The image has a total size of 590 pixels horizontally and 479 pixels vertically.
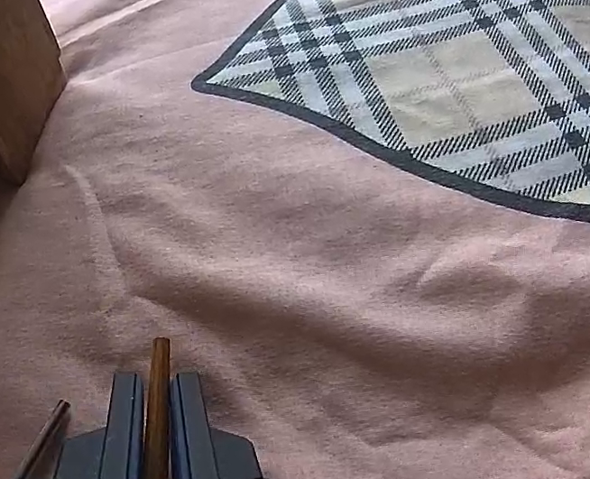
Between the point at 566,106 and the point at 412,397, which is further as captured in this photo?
the point at 566,106

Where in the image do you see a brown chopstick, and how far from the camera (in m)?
(159, 375), 0.122 m

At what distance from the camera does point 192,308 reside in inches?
5.42

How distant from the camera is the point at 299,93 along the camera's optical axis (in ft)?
0.587

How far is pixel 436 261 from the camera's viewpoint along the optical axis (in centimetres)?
13.8

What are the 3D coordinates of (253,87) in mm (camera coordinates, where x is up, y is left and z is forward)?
(51, 13, 184)

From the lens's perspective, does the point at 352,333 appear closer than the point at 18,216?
Yes

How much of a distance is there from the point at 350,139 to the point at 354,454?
0.091 meters

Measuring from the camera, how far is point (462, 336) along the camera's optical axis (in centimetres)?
12.5

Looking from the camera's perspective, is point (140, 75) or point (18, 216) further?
point (140, 75)

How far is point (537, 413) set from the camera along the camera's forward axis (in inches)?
4.46

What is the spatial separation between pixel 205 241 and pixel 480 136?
0.087m

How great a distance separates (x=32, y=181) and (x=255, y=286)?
3.51 inches

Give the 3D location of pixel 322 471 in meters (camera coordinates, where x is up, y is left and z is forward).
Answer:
(-0.048, -0.008, 0.111)

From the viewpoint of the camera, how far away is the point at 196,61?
196 millimetres

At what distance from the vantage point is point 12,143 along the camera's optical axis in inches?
6.57

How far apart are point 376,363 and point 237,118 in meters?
0.092

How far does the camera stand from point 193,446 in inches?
3.28
